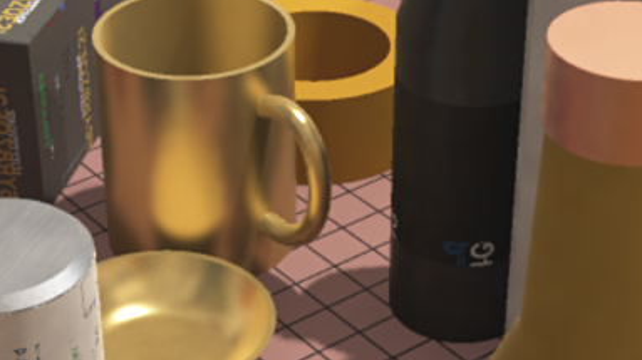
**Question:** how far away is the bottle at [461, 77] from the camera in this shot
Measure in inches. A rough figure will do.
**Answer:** 25

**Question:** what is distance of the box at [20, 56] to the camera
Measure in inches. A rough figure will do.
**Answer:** 29

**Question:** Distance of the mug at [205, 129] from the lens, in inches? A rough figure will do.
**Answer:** 28

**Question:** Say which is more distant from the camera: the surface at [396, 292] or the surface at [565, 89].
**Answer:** surface at [396, 292]

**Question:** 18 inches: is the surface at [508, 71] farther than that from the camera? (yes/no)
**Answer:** Yes

